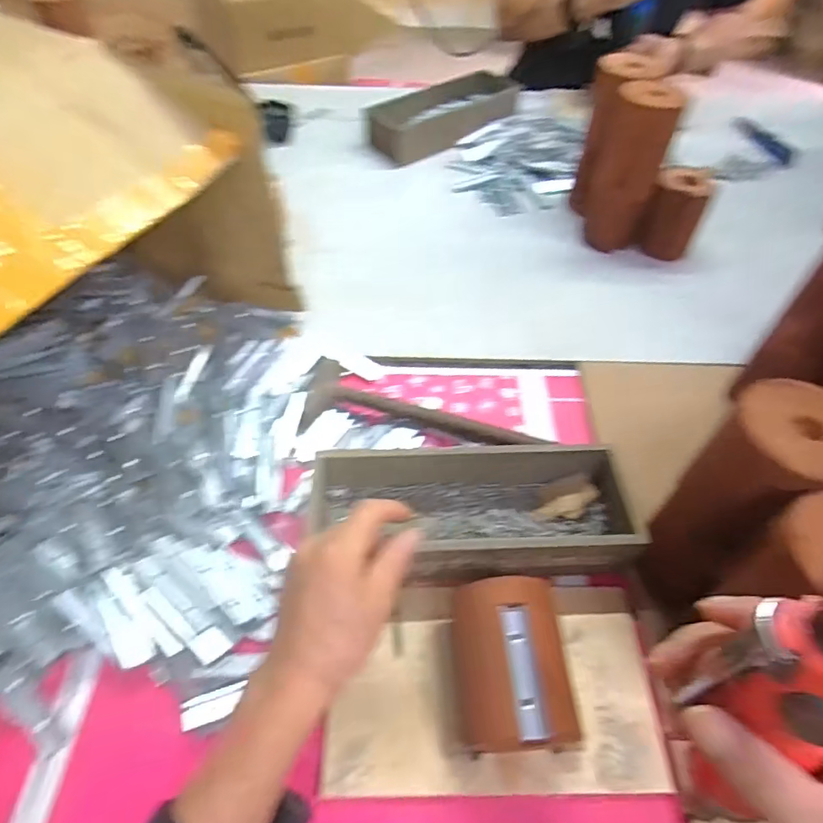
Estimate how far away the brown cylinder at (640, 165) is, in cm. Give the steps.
Edges: (658, 79), (594, 249)
Actual size ≈ 24.4 cm
Size in the image = √((658 − 594)² + (249 − 79)²) = 182 px
Focal length ≈ 520 px
Distance from the camera = focal length × actual size / size in the image = 520 × 24.4 / 182 = 69.7 cm
